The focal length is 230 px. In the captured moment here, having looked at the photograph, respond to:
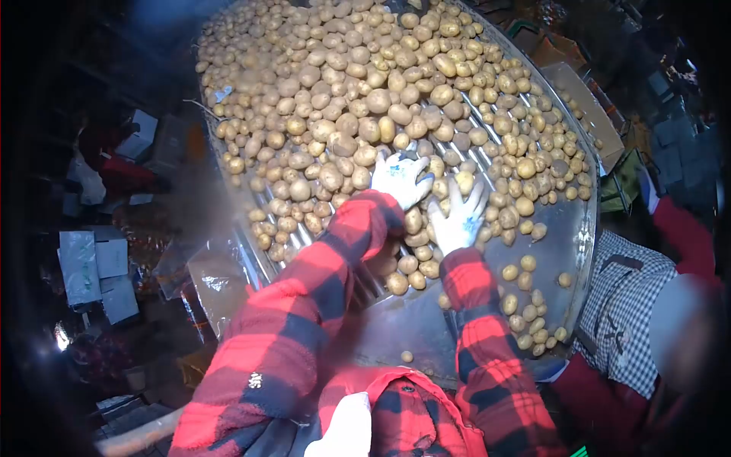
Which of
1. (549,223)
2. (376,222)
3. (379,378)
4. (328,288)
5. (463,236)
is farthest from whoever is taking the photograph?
(549,223)

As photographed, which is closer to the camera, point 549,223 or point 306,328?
point 306,328

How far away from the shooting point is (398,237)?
521mm

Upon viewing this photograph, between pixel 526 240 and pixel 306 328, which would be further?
pixel 526 240

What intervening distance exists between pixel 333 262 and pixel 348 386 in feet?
0.524

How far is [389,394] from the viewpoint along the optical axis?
0.212 m

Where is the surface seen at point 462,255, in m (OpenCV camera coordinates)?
(0.155, 0.056, 0.386)

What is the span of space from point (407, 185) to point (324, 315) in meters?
0.276

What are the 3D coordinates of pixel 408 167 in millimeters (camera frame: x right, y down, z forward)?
(67, -110, 442)

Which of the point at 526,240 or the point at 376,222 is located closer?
the point at 376,222

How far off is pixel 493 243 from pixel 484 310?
0.238 meters

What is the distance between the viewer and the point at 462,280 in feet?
1.195

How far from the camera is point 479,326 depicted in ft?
0.997

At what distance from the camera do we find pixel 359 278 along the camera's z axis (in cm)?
55.7

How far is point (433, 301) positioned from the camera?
0.528 meters

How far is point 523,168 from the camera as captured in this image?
46.2 cm

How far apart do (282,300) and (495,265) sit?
493mm

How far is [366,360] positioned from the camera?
52.6 cm

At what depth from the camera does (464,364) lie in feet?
0.921

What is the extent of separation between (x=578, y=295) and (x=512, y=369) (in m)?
0.468

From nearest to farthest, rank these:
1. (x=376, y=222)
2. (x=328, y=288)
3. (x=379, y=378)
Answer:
(x=379, y=378), (x=328, y=288), (x=376, y=222)

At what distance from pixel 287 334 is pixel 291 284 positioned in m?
0.065

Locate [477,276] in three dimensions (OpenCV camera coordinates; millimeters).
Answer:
(173, 87, 356)
